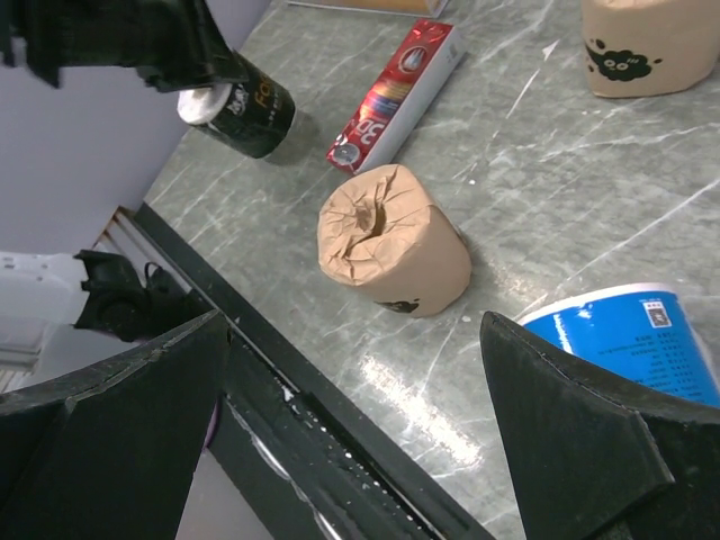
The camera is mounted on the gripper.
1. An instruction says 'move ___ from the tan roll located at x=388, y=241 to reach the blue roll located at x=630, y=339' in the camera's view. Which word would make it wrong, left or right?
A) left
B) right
A
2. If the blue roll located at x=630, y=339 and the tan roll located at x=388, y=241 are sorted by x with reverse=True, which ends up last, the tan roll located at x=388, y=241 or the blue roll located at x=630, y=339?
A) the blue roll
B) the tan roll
B
